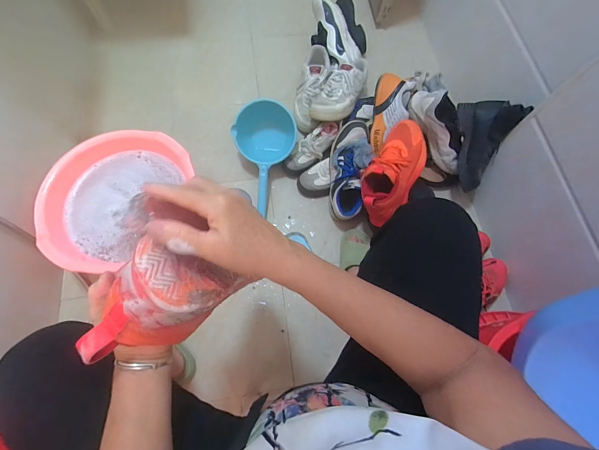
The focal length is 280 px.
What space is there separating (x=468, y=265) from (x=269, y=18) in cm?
122.0

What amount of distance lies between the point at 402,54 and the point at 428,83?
268mm

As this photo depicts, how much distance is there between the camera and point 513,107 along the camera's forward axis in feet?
2.36

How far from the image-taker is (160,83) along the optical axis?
1010 mm

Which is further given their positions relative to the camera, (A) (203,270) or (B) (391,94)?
(B) (391,94)

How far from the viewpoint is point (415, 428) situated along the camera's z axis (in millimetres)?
221

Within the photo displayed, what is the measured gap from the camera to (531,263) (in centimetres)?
73.2

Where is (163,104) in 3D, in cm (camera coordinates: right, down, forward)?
(-46.9, -41.6, 98.2)

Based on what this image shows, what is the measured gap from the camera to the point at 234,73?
1.04 metres

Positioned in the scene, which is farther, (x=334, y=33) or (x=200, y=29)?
(x=200, y=29)

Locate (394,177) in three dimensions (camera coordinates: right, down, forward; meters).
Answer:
(0.227, -0.113, 0.682)

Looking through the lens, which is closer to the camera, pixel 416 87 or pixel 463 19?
pixel 416 87

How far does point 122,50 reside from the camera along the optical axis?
1062 millimetres

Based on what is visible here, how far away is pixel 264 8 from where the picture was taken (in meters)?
1.16

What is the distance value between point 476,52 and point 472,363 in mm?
1053

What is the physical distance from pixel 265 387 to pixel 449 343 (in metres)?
0.60

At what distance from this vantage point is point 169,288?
0.24 m

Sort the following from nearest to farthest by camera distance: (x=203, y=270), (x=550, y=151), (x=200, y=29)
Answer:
(x=203, y=270), (x=550, y=151), (x=200, y=29)

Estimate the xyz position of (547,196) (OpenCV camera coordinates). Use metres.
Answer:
(0.579, -0.067, 0.663)

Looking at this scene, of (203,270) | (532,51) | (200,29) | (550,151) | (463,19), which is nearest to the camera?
(203,270)

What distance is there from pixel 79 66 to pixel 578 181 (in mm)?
1532

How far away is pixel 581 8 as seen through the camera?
2.108 ft

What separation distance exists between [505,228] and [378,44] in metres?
0.83
